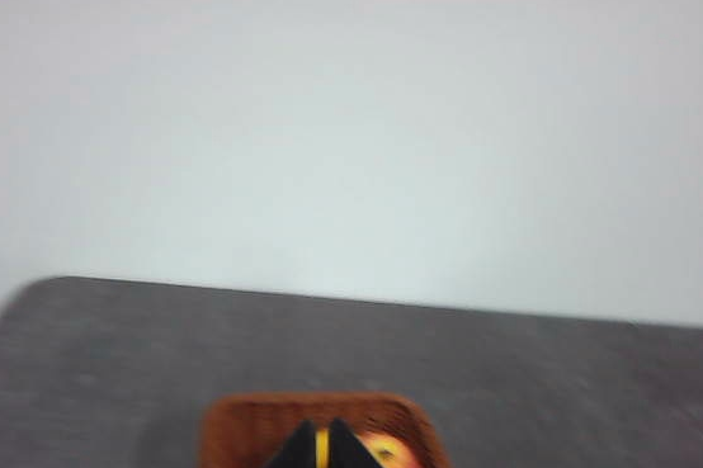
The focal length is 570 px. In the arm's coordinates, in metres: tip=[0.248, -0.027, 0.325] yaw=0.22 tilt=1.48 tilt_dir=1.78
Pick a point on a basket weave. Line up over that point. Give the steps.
Basket weave: pixel (246, 425)
Where the gripper would land: below the picture
Error right in the picture ≈ -0.041 m
Error up in the picture ≈ 0.308 m
Picture right, in the arm's axes = (cos(yaw), sin(yaw)) = (cos(0.22), sin(0.22)) = (0.976, 0.218)
Picture up, in the arm's axes = (-sin(yaw), cos(yaw)) = (-0.218, 0.976)
Move = error right × picture right + error up × picture up = -0.041 × (0.976, 0.218) + 0.308 × (-0.218, 0.976) = (-0.107, 0.292) m
Target = tip + move = (0.248, -0.027) + (-0.107, 0.292) = (0.141, 0.265) m
Length of the move = √((-0.107)² + 0.292²) = 0.311 m
Lined up before moving (within 0.02 m)? 0.311 ≥ 0.02, so no
